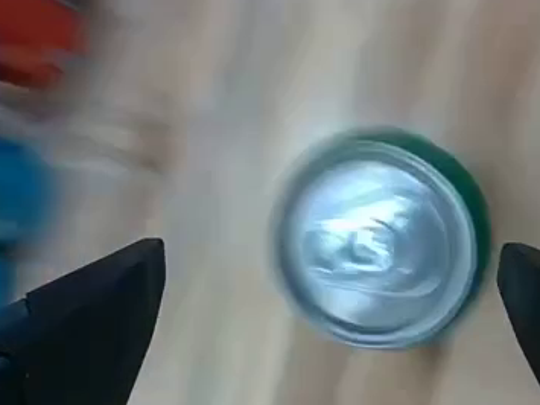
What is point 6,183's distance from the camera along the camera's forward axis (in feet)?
0.964

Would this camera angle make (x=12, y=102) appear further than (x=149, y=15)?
Yes

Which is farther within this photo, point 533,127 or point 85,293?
point 533,127

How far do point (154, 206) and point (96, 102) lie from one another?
0.074 m

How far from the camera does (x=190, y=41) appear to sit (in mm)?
278

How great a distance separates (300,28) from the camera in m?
0.256

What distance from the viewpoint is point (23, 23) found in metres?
0.275

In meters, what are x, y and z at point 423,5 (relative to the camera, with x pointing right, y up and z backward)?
(0.076, 0.097, -0.235)

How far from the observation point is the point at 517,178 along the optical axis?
225mm

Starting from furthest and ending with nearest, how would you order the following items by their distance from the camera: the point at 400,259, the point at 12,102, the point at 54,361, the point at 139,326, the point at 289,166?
the point at 12,102 > the point at 289,166 > the point at 400,259 > the point at 139,326 > the point at 54,361

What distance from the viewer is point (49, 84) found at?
0.310 metres

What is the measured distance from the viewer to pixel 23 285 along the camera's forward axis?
12.73 inches

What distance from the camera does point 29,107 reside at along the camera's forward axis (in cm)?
31.6

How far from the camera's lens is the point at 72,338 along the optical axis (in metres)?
0.072

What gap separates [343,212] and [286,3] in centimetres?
16.9

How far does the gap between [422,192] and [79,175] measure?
23.9 centimetres

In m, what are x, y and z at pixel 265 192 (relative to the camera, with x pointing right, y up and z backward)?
(-0.002, 0.006, -0.267)

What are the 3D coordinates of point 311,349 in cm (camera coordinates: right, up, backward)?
(2.2, -7.7, -26.2)

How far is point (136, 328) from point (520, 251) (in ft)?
0.254

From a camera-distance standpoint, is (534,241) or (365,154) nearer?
(365,154)

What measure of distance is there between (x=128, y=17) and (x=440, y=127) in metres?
0.190

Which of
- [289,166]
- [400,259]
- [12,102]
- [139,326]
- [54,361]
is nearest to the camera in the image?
[54,361]
